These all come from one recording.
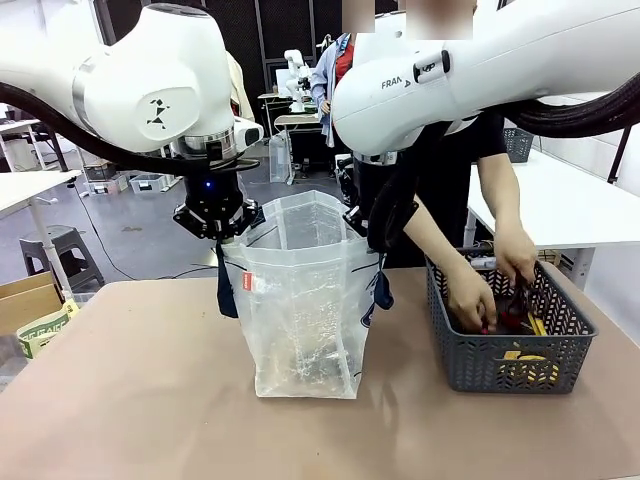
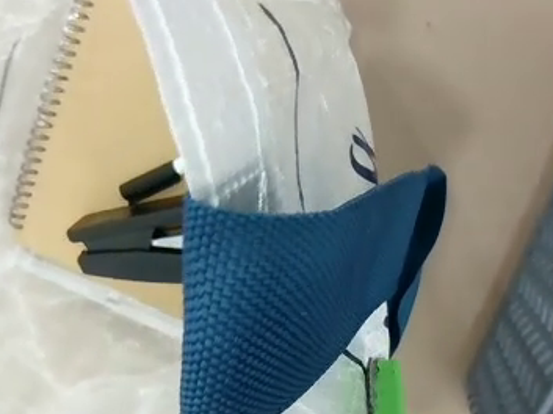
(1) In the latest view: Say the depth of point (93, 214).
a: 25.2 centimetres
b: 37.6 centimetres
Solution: b
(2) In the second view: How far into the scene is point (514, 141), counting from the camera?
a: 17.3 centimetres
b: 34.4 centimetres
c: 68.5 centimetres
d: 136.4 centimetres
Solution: b
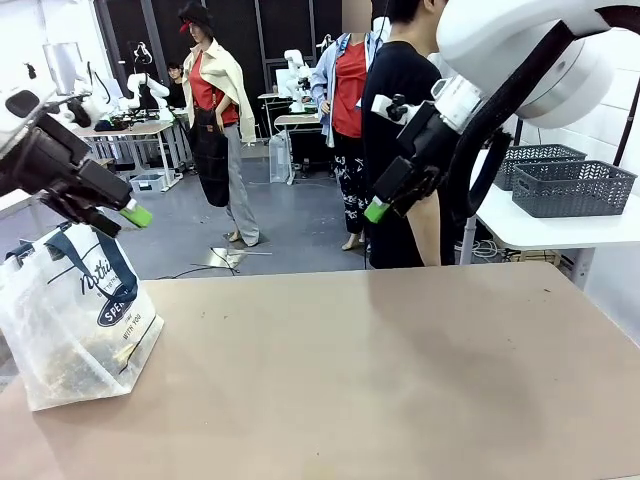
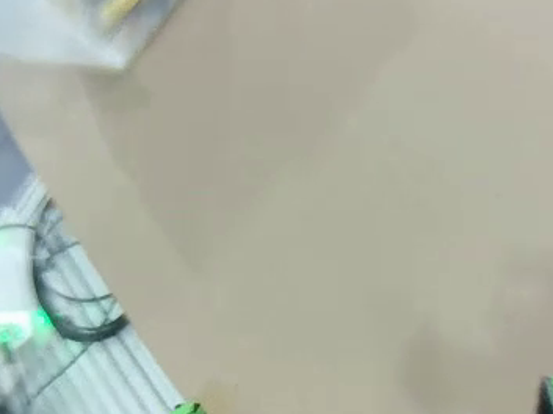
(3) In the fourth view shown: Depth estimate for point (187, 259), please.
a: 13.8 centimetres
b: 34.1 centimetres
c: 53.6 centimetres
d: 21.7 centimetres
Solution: c
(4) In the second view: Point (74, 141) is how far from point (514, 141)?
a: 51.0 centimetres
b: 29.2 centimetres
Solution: b
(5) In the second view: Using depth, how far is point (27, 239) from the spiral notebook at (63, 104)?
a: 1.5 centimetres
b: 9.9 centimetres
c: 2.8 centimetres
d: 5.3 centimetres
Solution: b
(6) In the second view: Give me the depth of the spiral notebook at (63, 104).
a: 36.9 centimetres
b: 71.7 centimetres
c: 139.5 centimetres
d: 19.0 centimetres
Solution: a
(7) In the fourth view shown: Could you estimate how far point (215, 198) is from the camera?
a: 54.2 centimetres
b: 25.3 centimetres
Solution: a
